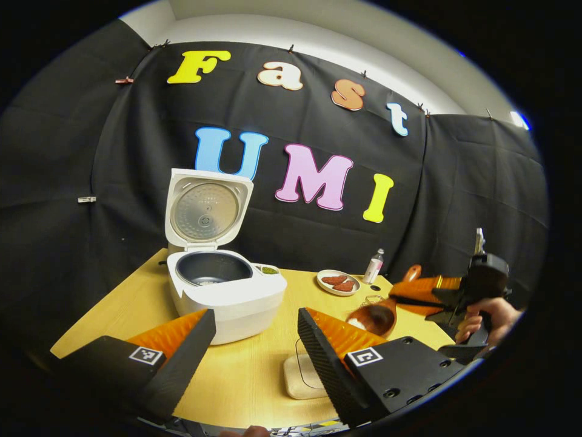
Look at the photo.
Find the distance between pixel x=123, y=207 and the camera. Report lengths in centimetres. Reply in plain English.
The distance between the lens and pixel x=123, y=207 is 63.7 centimetres.
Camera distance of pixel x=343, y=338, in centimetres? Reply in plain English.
From the lens, pixel x=343, y=338 is about 9.5 centimetres away.
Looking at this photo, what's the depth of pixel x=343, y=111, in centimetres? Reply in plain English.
Looking through the camera, pixel x=343, y=111 is about 86.7 centimetres away.
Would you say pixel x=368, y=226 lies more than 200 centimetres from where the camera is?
no
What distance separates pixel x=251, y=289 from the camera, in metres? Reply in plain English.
Pixel x=251, y=289 is at a depth of 0.350 metres.
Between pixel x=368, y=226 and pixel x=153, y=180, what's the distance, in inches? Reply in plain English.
As the crow flies, pixel x=368, y=226 to pixel x=153, y=180 is 44.8 inches.
